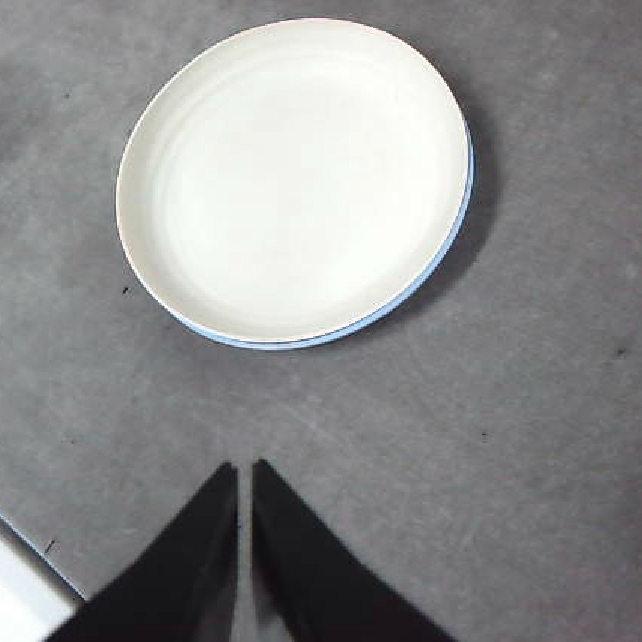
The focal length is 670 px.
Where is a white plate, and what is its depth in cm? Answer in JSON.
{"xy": [296, 176], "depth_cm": 40.8}
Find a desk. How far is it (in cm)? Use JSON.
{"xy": [528, 459], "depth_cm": 31.5}
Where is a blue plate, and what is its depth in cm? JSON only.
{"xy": [350, 219], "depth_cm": 38.3}
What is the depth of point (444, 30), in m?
0.42
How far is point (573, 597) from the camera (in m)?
0.29
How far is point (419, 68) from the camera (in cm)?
37.5
